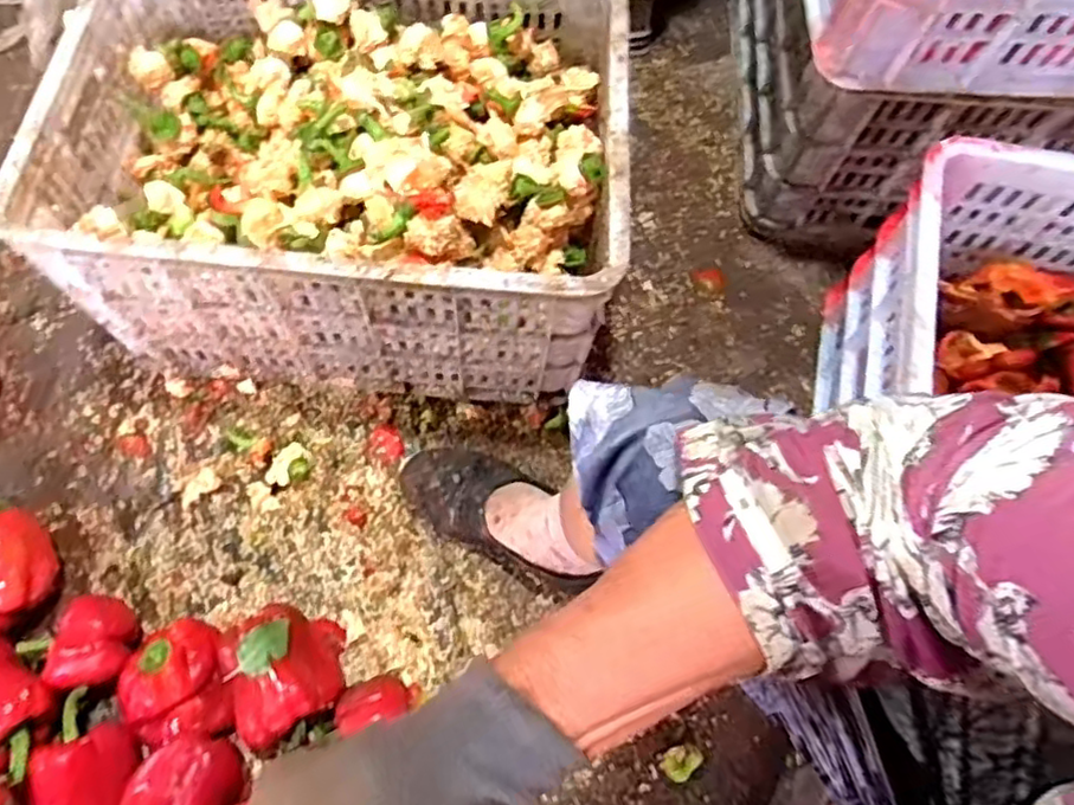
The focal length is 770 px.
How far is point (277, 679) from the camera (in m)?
0.665
